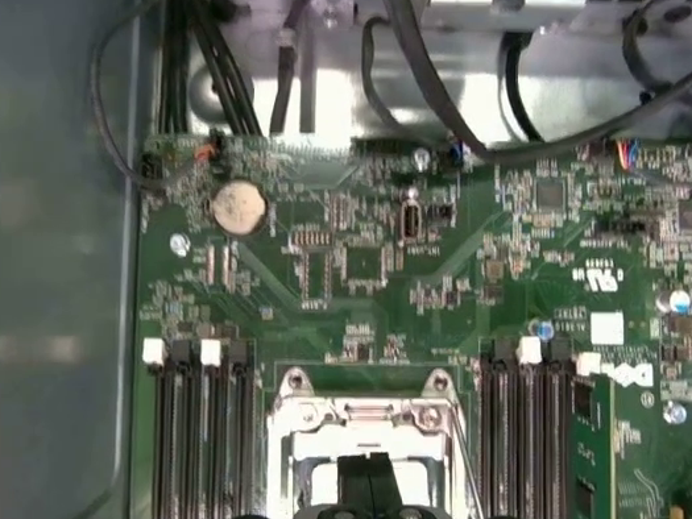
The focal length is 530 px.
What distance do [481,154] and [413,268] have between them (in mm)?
50

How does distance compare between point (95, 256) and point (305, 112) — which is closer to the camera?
point (95, 256)

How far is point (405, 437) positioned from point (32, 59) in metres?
0.169

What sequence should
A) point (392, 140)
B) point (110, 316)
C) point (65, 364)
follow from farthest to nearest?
point (392, 140) > point (110, 316) > point (65, 364)

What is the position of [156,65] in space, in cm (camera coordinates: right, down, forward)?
(-8.2, -8.4, 22.3)

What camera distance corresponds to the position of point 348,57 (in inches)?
8.89

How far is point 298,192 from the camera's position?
207mm

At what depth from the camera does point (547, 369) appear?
198 mm

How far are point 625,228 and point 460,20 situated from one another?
115 mm

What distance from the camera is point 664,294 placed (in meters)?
0.208

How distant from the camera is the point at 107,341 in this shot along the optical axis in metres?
0.183

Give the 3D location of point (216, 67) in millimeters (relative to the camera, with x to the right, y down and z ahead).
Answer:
(-54, -80, 217)

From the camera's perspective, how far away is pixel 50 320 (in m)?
0.145

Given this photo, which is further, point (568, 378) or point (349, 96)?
point (349, 96)

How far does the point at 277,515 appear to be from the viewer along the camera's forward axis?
7.72 inches

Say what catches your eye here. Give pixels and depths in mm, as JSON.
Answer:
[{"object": "green board", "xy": [268, 303], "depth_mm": 203}, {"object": "case wall", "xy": [24, 270], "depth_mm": 132}]

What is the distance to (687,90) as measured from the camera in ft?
0.644

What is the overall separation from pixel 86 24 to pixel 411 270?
0.141m
